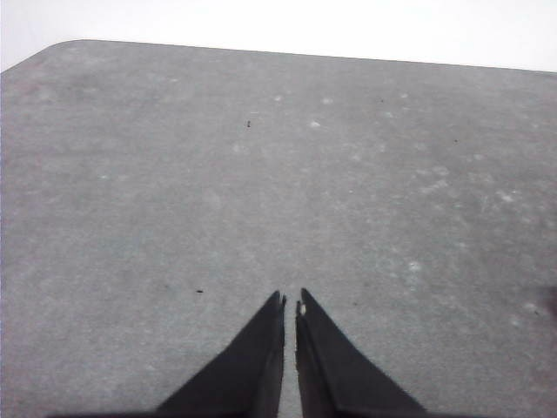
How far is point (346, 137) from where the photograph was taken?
0.45m

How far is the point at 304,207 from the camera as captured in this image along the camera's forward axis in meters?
0.34

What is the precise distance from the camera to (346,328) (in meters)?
0.24

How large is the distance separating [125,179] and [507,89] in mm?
568

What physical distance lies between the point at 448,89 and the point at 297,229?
416 mm

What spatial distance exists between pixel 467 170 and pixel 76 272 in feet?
1.19

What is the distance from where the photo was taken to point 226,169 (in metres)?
0.38

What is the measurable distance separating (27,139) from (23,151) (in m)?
0.03

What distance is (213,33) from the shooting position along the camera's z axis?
67.7cm

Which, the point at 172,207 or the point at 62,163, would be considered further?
the point at 62,163

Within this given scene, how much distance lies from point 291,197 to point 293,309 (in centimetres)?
24.1

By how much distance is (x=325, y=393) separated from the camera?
0.07 metres

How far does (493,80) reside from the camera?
64.2cm

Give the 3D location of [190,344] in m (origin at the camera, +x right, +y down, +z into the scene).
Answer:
(-0.057, 0.078, 0.227)

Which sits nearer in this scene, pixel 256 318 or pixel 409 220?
pixel 256 318

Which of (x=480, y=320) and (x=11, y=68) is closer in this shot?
(x=480, y=320)

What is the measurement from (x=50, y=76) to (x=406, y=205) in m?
0.50

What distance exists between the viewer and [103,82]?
1.742 feet

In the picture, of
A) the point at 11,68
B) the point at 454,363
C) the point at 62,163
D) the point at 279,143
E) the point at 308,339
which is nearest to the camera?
the point at 308,339

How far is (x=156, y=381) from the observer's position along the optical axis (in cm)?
20.8

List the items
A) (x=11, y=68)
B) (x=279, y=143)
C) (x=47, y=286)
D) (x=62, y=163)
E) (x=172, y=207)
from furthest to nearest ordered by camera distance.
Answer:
(x=11, y=68), (x=279, y=143), (x=62, y=163), (x=172, y=207), (x=47, y=286)

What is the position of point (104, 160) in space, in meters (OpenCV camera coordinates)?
(-0.175, -0.045, 0.377)

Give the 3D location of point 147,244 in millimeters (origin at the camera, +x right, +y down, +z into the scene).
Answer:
(-104, 26, 290)
